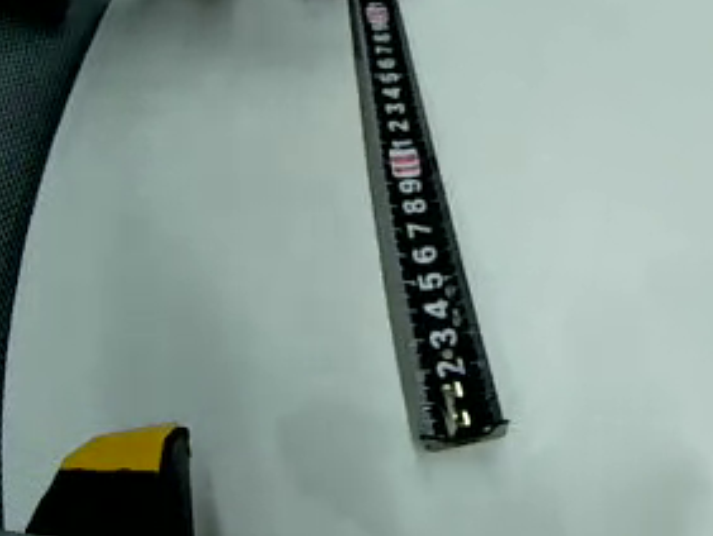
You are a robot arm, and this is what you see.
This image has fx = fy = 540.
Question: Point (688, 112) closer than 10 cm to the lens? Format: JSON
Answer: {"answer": false}

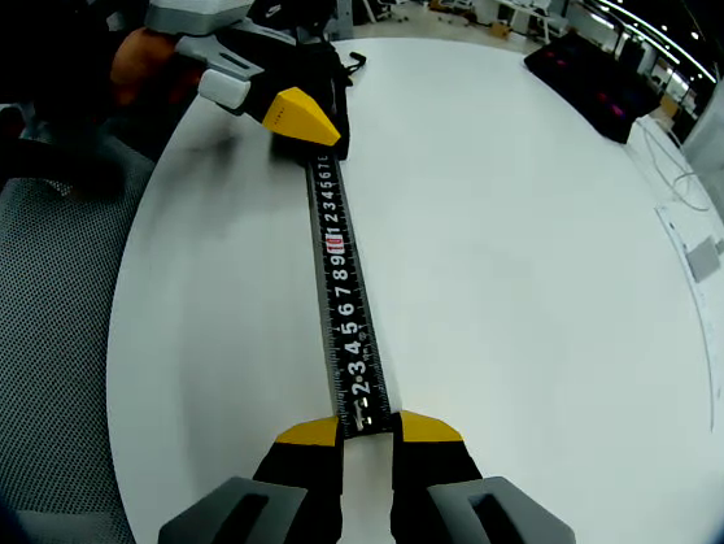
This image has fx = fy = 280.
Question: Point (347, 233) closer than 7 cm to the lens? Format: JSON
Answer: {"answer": false}

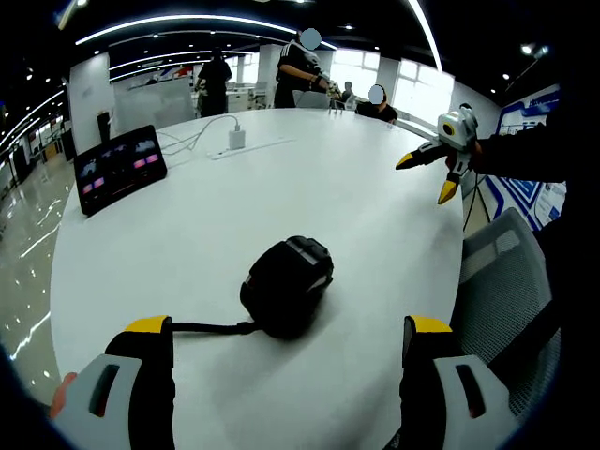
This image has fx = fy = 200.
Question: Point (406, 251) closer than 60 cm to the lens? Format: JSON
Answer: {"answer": true}

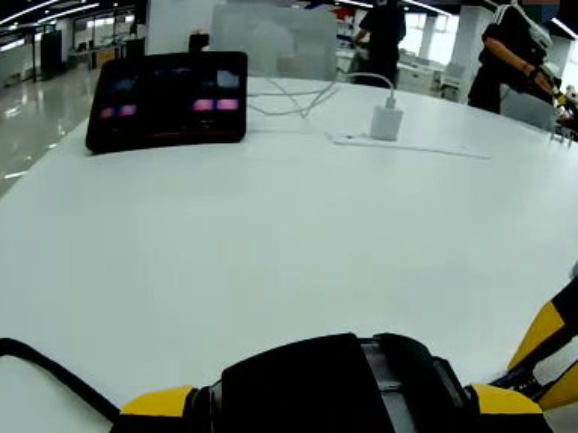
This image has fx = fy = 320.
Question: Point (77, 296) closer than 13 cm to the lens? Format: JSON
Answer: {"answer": false}

